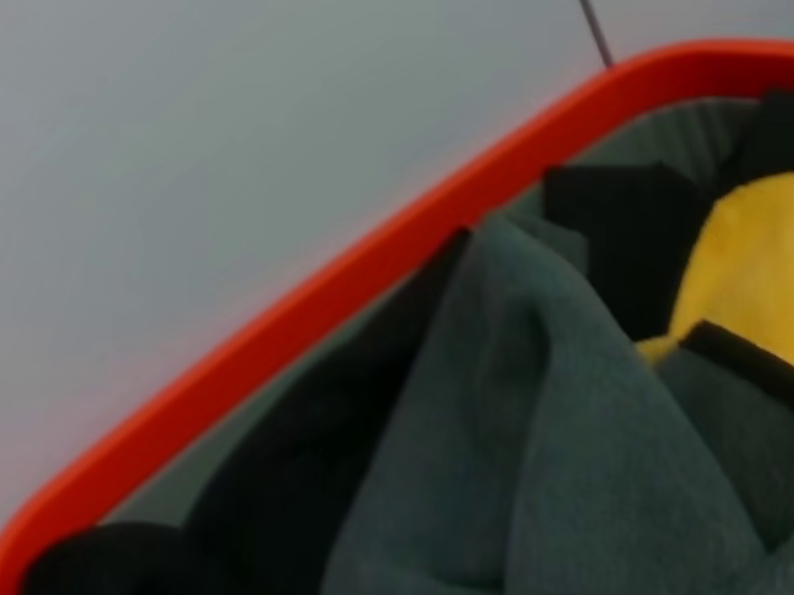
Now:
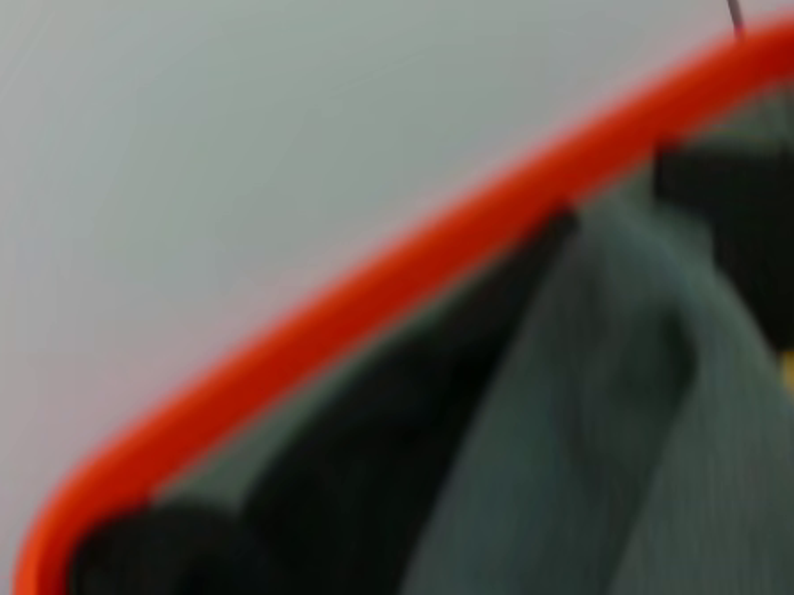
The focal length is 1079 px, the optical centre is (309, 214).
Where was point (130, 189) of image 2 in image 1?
[69, 239]
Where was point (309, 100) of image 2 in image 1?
[227, 149]
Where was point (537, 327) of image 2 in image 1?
[432, 333]
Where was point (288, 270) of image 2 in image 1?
[219, 305]
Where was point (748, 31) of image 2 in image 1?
[614, 66]
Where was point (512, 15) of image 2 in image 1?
[403, 64]
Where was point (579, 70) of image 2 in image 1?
[468, 109]
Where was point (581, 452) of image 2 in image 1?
[473, 436]
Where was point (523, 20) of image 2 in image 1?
[413, 68]
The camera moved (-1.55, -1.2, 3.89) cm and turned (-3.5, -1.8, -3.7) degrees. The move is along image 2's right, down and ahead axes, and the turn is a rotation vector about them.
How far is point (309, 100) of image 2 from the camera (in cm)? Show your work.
Same point in image 1: (227, 149)
Lens distortion: small
Without the rotation = (227, 149) rotated by (3.5, 1.8, 3.7) degrees = (267, 79)
Disparity in x = 267 - 309 = -42 px
Pixels from centre = 267 - 309 = -42 px
Depth = (focal length * move right - pixels from centre * move ahead) / disparity = (1079 * (-1.55) - (-42) * 3.89) / (-42) = (-1672.45 - (-163.38)) / (-42) = -1509.07 / (-42) = 35.9 cm
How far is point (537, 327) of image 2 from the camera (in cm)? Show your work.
Same point in image 1: (432, 333)
Lens distortion: small
Without the rotation = (432, 333) rotated by (3.5, 1.8, 3.7) degrees = (460, 276)
Disparity in x = 460 - 537 = -77 px
Pixels from centre = 460 - 309 = 151 px
Depth = (focal length * move right - pixels from centre * move ahead) / disparity = (1079 * (-1.55) - 151 * 3.89) / (-77) = (-1672.45 - 587.39) / (-77) = -2259.84 / (-77) = 29.3 cm
